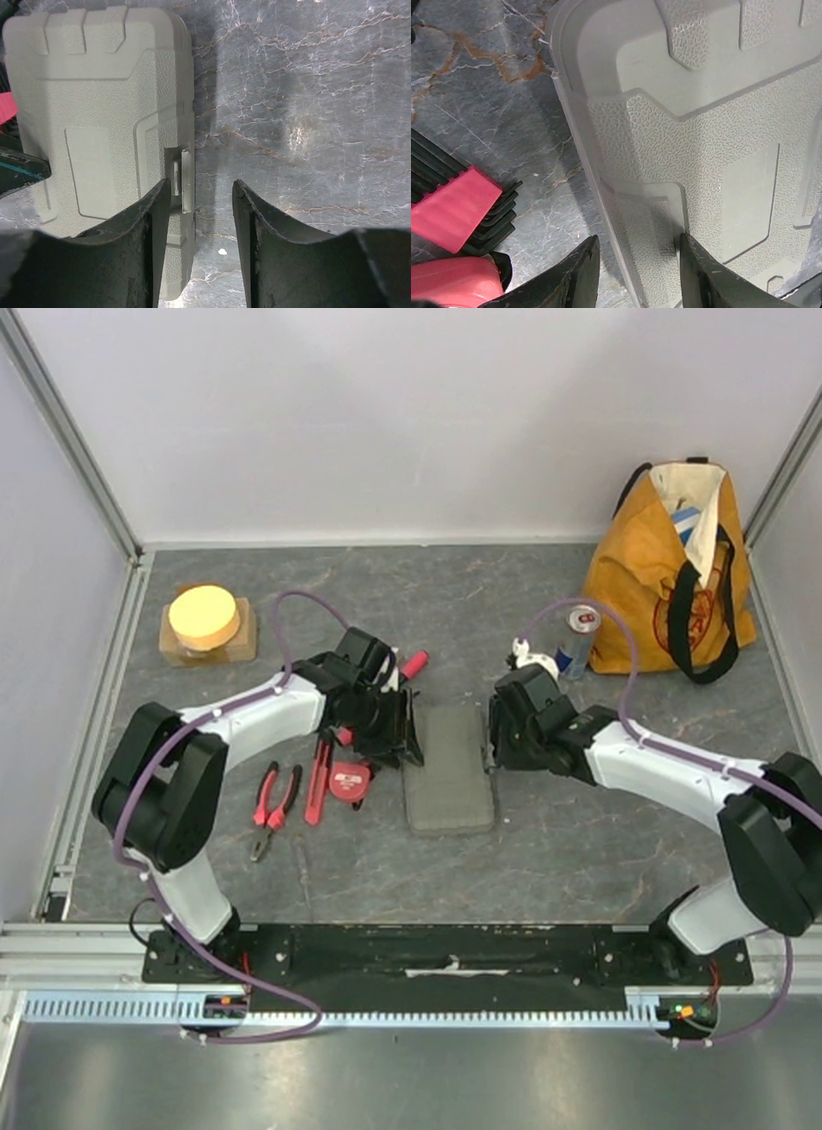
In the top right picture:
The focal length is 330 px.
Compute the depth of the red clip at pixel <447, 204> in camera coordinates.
~13.0 centimetres

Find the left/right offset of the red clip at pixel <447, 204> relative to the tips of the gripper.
Left by 7.5 centimetres

